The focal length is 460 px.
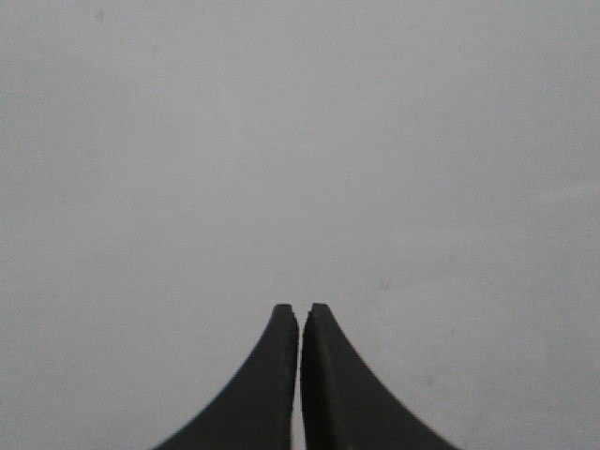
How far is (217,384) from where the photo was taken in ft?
0.69

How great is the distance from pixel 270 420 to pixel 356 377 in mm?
20

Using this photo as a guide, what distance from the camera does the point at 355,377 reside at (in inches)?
3.18

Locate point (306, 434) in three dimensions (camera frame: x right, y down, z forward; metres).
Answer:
(0.001, 0.049, 0.100)

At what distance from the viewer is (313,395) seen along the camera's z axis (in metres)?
0.09

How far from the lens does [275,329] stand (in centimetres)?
9.8

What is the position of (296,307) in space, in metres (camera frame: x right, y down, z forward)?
(-0.002, 0.049, 0.221)

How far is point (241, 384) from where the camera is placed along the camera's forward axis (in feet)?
0.25

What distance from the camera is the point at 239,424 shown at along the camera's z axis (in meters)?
0.07

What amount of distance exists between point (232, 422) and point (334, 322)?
38mm

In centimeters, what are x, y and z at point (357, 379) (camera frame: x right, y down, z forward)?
(1.0, 3.0, 8.0)

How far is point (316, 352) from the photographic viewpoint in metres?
0.09

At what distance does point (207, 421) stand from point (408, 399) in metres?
0.17

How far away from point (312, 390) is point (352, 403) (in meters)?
0.02

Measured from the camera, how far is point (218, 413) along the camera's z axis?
0.225ft

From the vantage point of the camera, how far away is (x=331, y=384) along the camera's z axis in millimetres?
78
